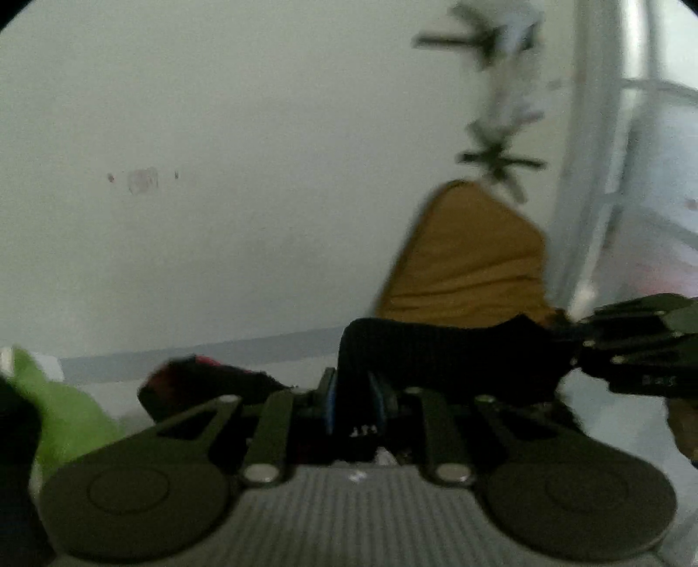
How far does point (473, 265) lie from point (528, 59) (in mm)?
398

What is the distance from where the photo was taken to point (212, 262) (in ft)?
1.203

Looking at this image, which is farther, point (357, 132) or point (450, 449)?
point (357, 132)

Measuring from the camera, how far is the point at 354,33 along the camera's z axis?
0.297m

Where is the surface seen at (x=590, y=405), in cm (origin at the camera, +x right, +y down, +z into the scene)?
(31.6, 14.0, 33.8)

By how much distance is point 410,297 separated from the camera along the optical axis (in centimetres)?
49.1

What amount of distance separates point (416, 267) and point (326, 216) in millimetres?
161

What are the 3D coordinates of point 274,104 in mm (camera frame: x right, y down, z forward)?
(-95, -226, 311)

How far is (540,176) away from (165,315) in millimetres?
698

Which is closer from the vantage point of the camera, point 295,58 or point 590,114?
point 295,58

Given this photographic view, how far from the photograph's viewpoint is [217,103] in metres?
0.284

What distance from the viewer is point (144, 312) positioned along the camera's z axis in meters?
0.352

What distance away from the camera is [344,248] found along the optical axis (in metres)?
0.439

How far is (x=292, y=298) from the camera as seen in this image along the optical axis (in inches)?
17.38

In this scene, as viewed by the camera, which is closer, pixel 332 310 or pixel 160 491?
pixel 160 491

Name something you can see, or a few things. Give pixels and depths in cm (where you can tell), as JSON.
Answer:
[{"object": "green cloth", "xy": [66, 415]}, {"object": "small black garment", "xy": [445, 353]}, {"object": "mustard cloth", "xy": [471, 262], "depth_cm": 51.2}]

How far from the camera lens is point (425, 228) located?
45.7 centimetres

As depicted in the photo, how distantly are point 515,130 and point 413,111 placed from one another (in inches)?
8.72
